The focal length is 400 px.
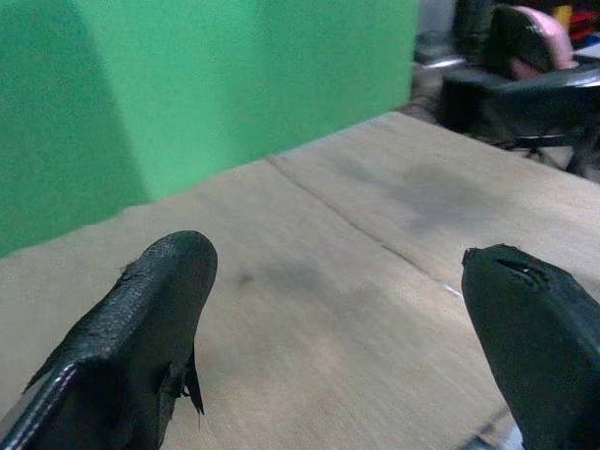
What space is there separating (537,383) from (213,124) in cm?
38.3

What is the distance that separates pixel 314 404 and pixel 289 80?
0.34 meters

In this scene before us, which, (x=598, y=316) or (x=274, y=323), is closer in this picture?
(x=598, y=316)

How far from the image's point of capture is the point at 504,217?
13.64 inches

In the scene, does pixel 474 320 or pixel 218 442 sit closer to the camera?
pixel 474 320

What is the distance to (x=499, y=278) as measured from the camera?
0.08 metres

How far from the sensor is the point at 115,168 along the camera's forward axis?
368mm

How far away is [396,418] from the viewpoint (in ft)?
0.71

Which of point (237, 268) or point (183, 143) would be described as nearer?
point (237, 268)

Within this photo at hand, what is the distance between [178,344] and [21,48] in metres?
0.32

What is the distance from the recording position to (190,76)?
37.1 cm

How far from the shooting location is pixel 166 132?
1.251 feet

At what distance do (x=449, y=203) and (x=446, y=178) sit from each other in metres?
0.04

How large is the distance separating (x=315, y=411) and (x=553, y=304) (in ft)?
0.60

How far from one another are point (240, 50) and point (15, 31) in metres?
0.18

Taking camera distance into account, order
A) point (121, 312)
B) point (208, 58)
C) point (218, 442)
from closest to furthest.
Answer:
point (121, 312) < point (218, 442) < point (208, 58)

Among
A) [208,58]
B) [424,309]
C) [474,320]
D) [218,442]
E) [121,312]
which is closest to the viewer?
[121,312]

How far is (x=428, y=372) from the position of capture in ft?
0.77

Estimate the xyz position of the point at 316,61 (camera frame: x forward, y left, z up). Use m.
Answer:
(0.446, -0.018, 0.183)

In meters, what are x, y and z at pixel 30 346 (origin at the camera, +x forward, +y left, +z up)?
(0.279, 0.188, -0.085)

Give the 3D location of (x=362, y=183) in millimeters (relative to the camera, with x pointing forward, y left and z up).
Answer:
(406, -63, 42)

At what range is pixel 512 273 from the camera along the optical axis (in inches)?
3.16

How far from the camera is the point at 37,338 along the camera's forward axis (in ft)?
0.93
